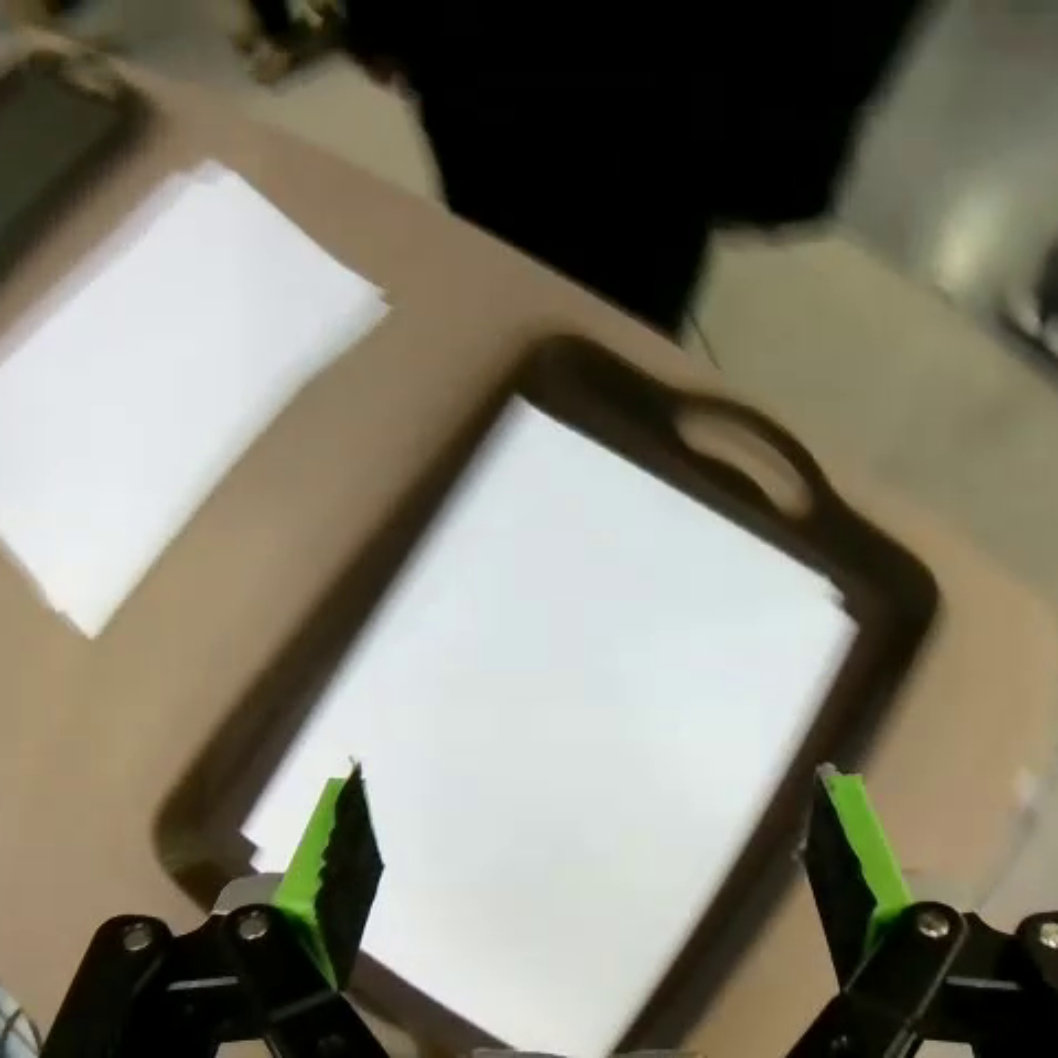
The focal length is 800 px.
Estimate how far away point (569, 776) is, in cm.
40.9
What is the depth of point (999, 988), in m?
0.08
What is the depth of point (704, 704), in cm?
42.5
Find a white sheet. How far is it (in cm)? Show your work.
Position in the image: (576, 699)
Opposite edges: (369, 628), (737, 855)
Size in pixels = sqrt((737 - 369)^2 + (855 - 628)^2) = 432 px
Real size ≈ 23.4 cm
Depth = focal length * real size / size in pixels = 800 * 23.4 / 432 = 43.3 cm
